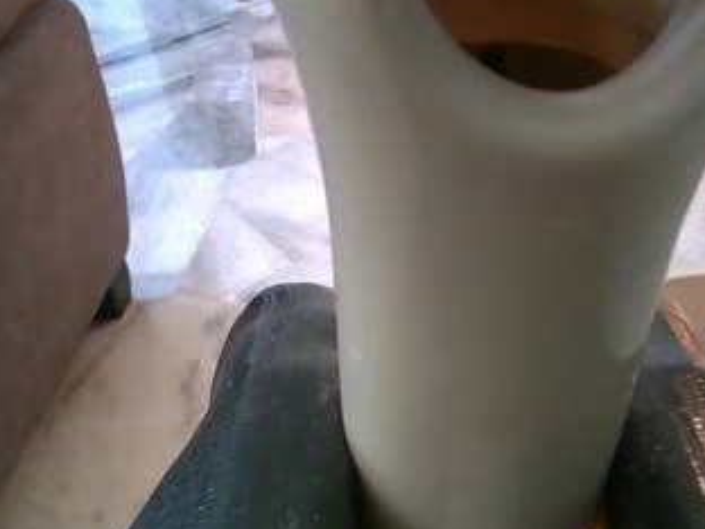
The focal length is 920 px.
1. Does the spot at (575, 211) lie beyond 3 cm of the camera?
Yes.
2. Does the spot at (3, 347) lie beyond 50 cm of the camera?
Yes.
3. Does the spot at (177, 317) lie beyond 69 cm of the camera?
Yes.
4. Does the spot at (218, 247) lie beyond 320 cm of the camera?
No.
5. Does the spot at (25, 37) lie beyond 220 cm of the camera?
No.
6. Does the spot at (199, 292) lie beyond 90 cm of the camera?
Yes.
